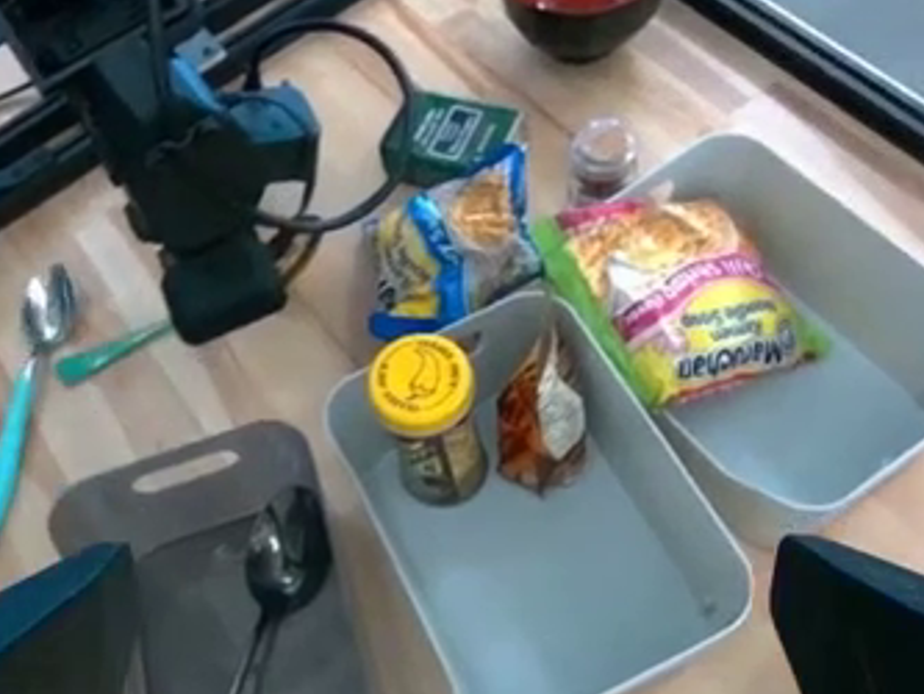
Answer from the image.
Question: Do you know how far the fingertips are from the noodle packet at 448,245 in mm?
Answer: 415

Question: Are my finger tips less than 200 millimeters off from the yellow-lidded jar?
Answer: no

